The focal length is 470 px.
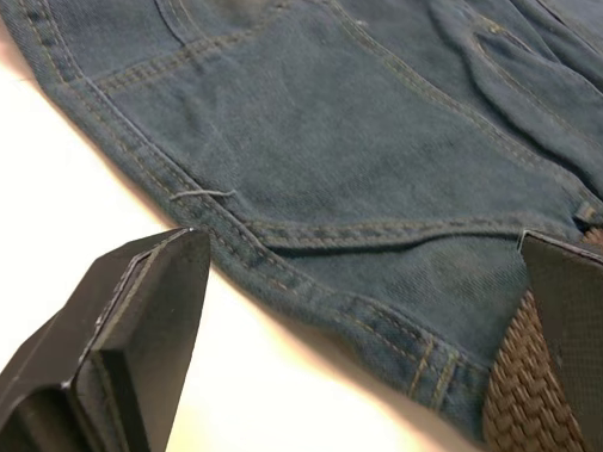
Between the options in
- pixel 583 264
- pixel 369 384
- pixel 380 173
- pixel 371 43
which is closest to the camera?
pixel 583 264

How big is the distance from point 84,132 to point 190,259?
155mm

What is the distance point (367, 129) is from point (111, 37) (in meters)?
0.14

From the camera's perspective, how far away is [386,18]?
0.995 ft

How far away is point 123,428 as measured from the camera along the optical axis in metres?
0.07

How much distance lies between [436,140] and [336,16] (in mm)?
111

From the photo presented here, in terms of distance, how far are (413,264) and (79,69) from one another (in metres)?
0.18

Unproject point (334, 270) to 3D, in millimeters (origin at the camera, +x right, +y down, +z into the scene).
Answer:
(13, 17, 185)

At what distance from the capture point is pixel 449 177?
0.23 m

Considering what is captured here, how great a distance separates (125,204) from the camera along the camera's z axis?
195 mm

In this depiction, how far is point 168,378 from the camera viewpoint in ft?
0.25

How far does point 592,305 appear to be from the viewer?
0.07 meters

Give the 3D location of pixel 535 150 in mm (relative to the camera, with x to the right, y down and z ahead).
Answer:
(128, -41, 249)

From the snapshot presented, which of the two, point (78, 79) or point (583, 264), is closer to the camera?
point (583, 264)

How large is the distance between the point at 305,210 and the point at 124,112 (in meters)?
0.10

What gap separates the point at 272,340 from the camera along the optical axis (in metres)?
0.17

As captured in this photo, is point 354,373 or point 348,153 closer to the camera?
point 354,373

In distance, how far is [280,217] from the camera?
0.20 metres

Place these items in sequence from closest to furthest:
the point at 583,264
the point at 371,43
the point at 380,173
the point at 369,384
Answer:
the point at 583,264
the point at 369,384
the point at 380,173
the point at 371,43

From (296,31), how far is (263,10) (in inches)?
1.03

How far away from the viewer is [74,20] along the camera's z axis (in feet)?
0.81

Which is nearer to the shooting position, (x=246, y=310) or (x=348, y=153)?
(x=246, y=310)

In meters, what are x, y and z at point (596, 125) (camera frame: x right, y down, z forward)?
(0.174, -0.059, 0.266)
